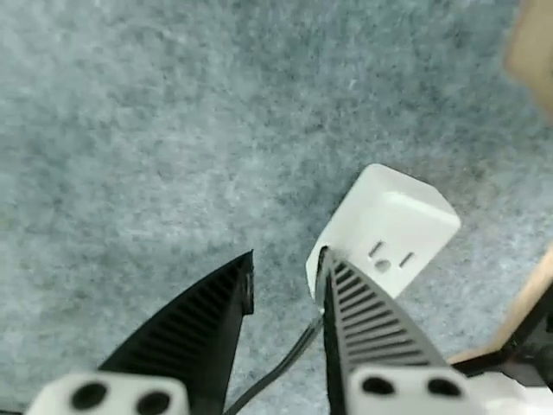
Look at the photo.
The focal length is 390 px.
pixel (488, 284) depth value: 15.9 cm
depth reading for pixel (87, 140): 11.3 cm
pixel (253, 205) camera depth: 12.9 cm
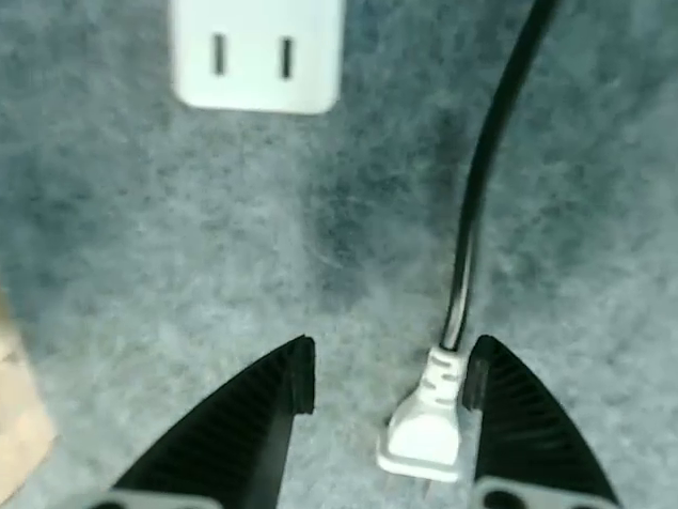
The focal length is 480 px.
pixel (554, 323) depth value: 12.9 cm
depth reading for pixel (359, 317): 13.1 cm
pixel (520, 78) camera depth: 10.5 cm
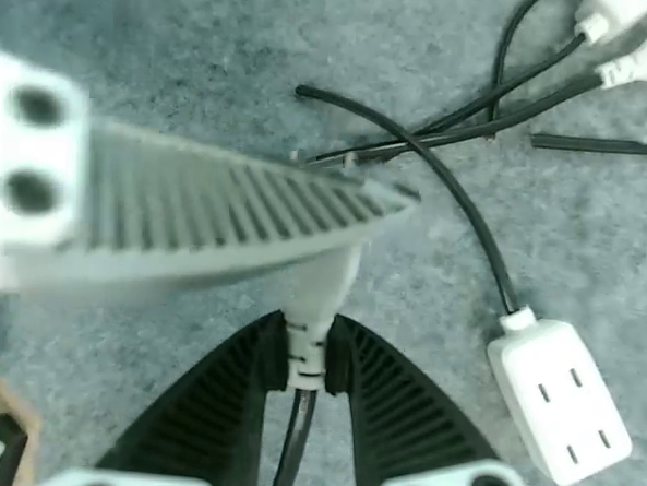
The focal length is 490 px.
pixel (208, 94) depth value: 19.8 cm
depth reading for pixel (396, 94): 19.4 cm
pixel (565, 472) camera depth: 15.3 cm
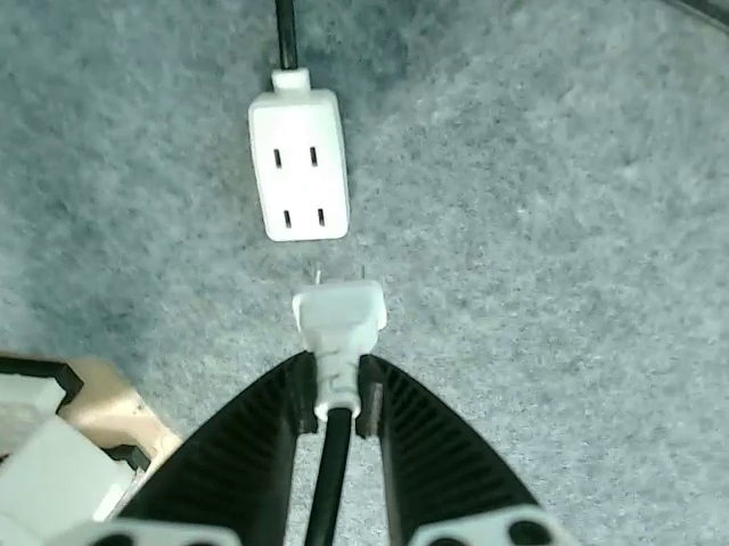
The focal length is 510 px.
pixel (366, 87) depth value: 17.8 cm
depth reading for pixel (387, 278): 20.9 cm
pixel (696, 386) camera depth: 22.8 cm
